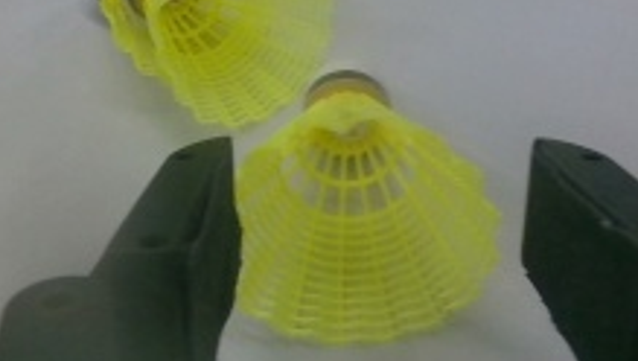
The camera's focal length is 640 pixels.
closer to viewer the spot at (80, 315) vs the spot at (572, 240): spot at (80, 315)
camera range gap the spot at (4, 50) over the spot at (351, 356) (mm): 93
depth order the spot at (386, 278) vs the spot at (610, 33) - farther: spot at (610, 33)
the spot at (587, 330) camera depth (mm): 83
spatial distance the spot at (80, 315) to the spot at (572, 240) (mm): 62
